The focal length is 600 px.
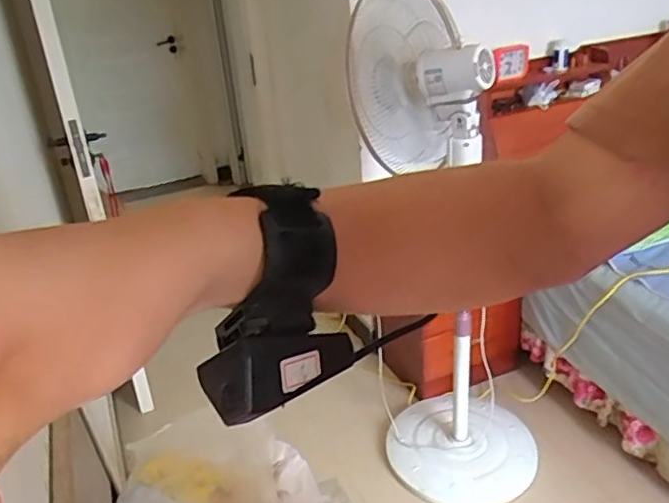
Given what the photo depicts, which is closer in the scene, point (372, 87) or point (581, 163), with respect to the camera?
point (581, 163)

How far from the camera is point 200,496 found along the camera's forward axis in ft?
3.062

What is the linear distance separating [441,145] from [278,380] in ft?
4.567

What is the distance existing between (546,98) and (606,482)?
4.113 ft

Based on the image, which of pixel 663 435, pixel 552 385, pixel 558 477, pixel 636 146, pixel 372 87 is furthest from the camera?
pixel 552 385

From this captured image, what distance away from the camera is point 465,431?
182.5 cm

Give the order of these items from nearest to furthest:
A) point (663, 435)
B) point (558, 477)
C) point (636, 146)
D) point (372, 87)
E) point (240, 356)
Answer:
point (240, 356), point (636, 146), point (372, 87), point (663, 435), point (558, 477)

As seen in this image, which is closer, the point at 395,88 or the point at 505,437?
the point at 395,88

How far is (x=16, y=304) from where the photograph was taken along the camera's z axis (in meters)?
0.183

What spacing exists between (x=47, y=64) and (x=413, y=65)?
882 millimetres

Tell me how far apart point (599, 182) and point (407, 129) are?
124.7 centimetres

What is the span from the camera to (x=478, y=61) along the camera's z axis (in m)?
1.372

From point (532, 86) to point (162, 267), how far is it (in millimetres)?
2115

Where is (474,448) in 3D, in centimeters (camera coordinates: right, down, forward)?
(40.7, 57.2, 178.4)

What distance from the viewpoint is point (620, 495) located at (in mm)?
1731

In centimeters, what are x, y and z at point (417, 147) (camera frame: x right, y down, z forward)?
(21.6, -27.2, 156.2)

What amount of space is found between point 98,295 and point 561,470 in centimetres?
187.7

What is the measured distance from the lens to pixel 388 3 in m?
1.404

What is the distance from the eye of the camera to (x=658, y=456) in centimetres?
168.4

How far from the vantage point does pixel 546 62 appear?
2.130 meters

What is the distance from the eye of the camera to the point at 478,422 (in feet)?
6.045

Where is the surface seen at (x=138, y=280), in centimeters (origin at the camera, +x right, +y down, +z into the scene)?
(-6.8, 1.0, 20.9)

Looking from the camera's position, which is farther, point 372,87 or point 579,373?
point 579,373
